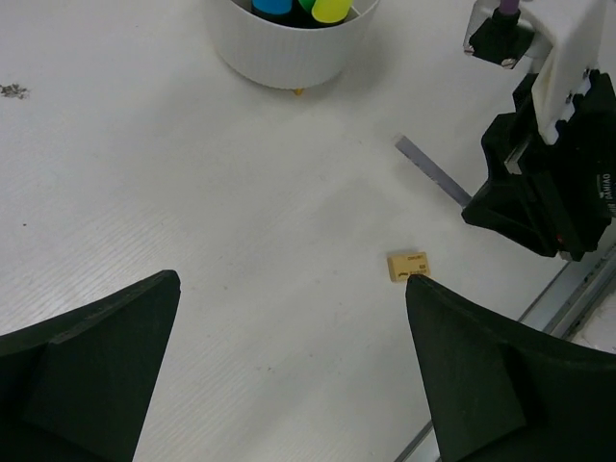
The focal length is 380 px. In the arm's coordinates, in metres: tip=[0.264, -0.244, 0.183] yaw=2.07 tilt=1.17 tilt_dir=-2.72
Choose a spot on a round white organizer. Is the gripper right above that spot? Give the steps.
Round white organizer: at (290, 53)
Spot straight below the gripper: (258, 313)
Gap right in the image ~ 0.009 m
Gap up in the image ~ 0.189 m
Image right, in the arm's axes = (cos(yaw), sin(yaw)) = (cos(2.07), sin(2.07)) = (-0.479, 0.878)
Image up, in the arm's axes = (-sin(yaw), cos(yaw)) = (-0.878, -0.479)
Move = gap right * image right + gap up * image up = 0.009 * (-0.479, 0.878) + 0.189 * (-0.878, -0.479) = (-0.170, -0.083) m
Target = tip + move = (0.264, -0.244) + (-0.170, -0.083) = (0.094, -0.327) m
Distance to move = sqrt((-0.170)**2 + (-0.083)**2) = 0.189 m
Lined up (within 0.02 m)? 0.189 >= 0.02, so no
